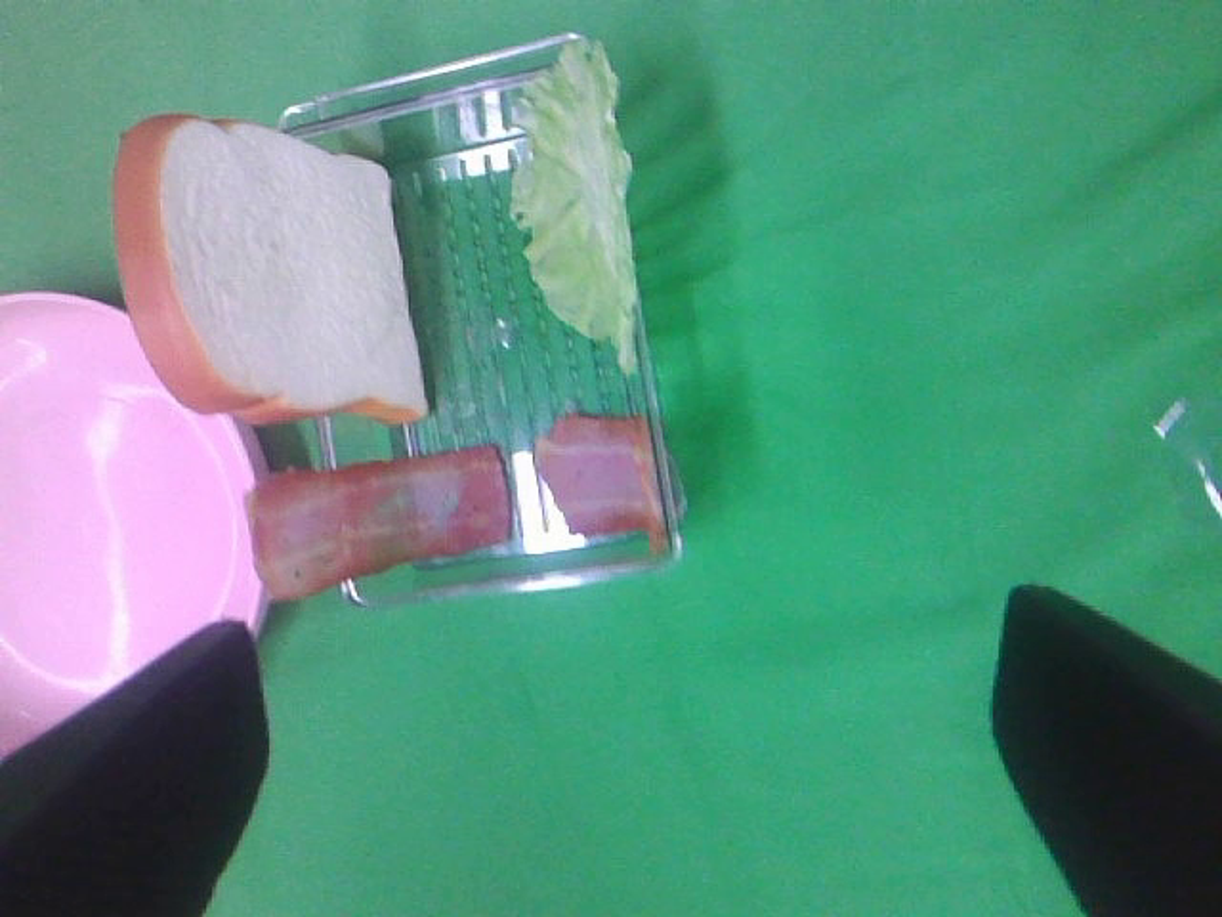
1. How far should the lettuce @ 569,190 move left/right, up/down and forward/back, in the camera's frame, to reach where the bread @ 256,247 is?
10.1 cm to the left, 3.3 cm down, 5.5 cm back
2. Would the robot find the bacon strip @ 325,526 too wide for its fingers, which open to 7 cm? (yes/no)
no
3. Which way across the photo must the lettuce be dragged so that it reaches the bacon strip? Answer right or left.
left
